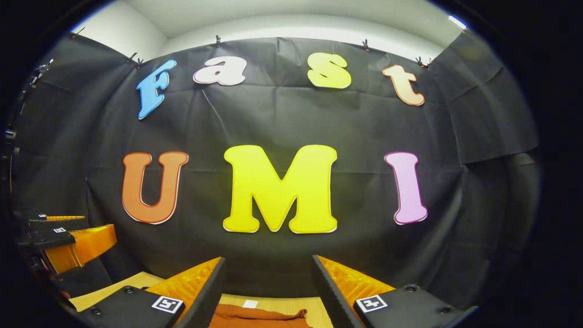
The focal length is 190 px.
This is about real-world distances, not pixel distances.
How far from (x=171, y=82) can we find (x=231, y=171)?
1.987 ft

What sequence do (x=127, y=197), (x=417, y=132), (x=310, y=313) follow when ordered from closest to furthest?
1. (x=310, y=313)
2. (x=127, y=197)
3. (x=417, y=132)

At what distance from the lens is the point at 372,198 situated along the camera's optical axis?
0.558 metres

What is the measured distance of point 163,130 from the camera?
0.573m

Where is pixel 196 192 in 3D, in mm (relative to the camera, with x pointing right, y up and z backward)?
(-310, -104, -528)

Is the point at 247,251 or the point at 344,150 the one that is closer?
the point at 247,251

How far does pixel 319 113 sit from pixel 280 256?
0.574 metres

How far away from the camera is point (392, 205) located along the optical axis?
555 millimetres

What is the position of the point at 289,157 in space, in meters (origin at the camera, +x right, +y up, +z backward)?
(-0.005, 0.025, -0.583)

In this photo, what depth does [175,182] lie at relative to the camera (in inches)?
20.57

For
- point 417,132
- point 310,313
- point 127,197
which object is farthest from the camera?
point 417,132

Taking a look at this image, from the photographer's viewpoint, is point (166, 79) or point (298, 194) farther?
point (166, 79)

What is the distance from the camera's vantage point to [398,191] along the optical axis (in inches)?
22.39

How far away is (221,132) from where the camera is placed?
1.934 feet

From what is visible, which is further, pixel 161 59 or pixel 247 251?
pixel 161 59

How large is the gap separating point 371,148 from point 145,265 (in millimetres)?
1048

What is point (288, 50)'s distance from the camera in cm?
72.8

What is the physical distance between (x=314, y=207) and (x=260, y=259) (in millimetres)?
257

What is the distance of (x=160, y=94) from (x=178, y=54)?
36.0 cm

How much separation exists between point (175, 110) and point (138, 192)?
1.307ft

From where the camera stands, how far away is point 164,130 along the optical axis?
57.4cm

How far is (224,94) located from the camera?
2.060ft

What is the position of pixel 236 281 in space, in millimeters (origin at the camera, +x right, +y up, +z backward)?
(-183, -471, -487)
